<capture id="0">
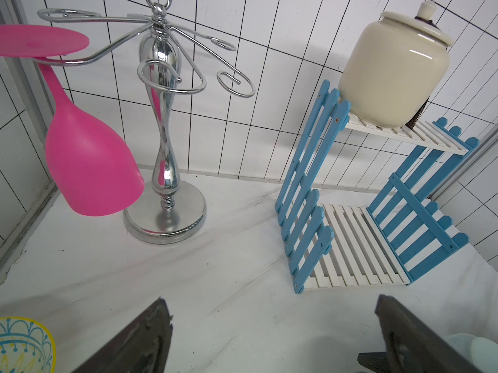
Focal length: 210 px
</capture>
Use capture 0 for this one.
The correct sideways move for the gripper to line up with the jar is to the right.
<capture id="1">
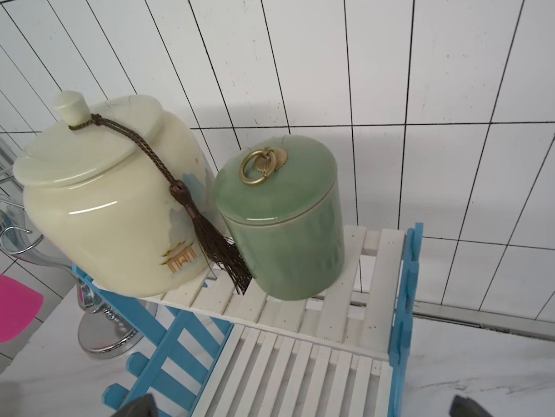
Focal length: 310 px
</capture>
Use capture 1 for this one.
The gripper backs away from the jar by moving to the right.
